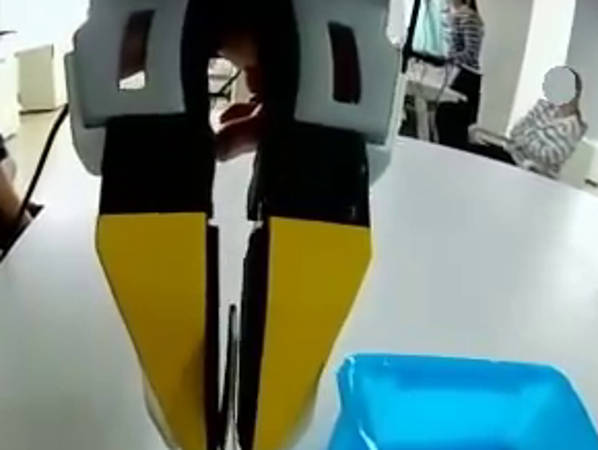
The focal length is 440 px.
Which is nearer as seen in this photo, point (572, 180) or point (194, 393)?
point (194, 393)

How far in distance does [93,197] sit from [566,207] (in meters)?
0.728

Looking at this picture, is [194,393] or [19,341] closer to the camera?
[194,393]

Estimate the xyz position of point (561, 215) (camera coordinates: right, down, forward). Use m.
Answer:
(0.426, -0.041, 0.619)

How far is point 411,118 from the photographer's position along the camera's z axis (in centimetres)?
242.5

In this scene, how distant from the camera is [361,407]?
5.56 inches

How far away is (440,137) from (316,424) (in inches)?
96.54

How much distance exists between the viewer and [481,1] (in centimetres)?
361.3

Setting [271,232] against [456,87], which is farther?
[456,87]

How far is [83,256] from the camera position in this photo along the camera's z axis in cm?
28.4

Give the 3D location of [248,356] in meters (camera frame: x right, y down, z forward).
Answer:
(-0.009, 0.024, 0.077)

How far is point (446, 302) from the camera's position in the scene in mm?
313

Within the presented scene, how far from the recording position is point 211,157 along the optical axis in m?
0.084

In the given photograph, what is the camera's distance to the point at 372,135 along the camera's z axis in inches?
3.71

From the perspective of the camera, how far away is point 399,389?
6.58 inches

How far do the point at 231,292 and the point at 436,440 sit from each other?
162 millimetres

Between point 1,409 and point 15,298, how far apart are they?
0.306 feet
